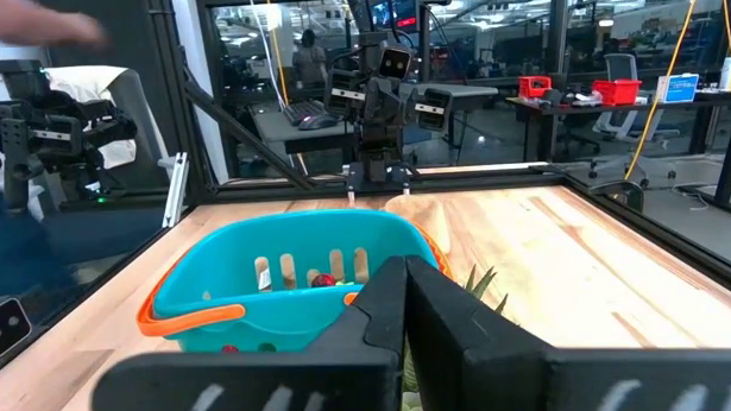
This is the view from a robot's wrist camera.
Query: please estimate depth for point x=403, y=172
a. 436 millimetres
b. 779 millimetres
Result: b
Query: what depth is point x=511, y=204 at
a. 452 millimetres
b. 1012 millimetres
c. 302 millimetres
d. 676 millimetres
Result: d
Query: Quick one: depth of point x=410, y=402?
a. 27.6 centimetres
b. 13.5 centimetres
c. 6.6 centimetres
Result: a
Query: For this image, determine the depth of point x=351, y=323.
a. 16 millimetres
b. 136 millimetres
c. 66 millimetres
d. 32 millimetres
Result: c
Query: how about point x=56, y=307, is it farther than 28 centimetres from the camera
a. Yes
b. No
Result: a
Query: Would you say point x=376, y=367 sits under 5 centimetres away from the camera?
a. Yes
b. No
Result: a
